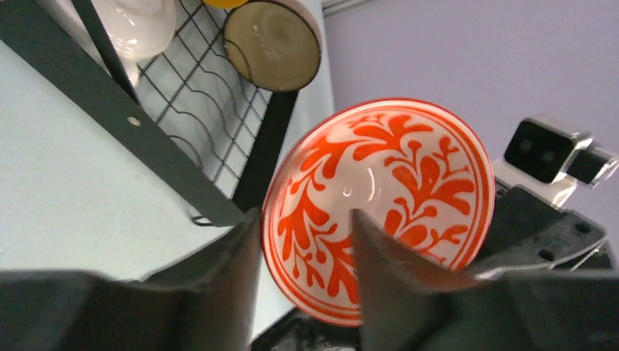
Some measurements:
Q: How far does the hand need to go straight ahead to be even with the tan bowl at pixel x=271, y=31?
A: 30.9 cm.
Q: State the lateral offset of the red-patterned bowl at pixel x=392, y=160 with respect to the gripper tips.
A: Right 4.5 cm.
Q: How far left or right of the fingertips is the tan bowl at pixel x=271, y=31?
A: Left 4.6 cm.
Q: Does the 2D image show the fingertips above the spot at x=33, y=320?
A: Yes.
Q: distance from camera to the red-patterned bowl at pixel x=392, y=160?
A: 16.4 cm.
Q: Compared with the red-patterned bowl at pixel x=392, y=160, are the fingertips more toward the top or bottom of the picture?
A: Bottom.
